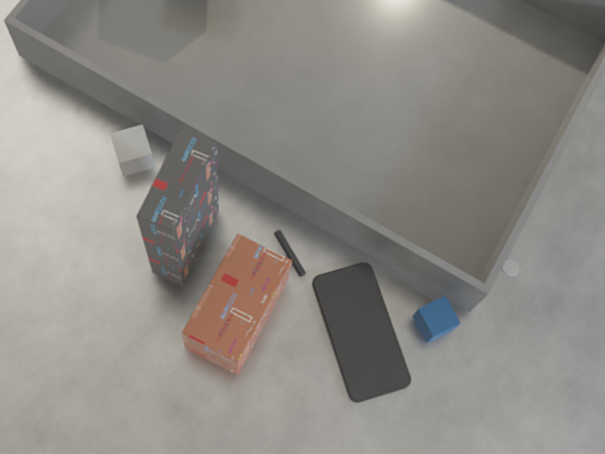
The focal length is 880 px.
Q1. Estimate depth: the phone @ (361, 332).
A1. Around 37.3 inches.

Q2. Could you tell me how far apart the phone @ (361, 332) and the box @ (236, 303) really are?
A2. Around 5.8 inches.

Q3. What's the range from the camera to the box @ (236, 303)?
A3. Around 34.7 inches.

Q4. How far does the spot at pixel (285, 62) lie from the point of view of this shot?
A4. Around 41.6 inches.

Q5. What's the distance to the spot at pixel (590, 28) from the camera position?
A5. Around 42.9 inches.

